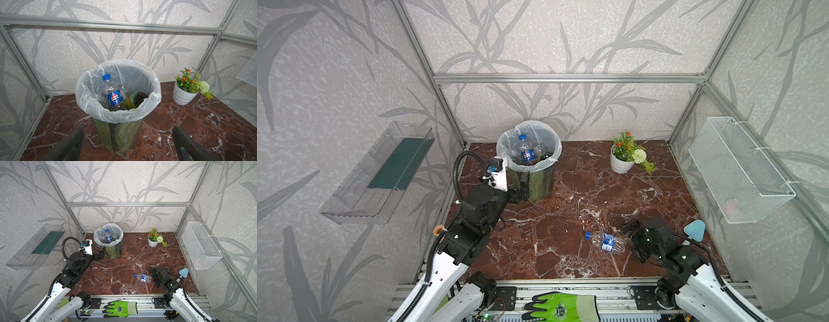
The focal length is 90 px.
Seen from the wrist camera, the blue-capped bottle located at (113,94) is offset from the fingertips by 5 centimeters to the left.
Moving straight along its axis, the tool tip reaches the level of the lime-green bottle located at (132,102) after 17 centimeters.
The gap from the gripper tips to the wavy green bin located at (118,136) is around 20 centimeters.
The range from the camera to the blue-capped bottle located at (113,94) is 34 centimeters.
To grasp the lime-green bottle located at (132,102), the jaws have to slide right.
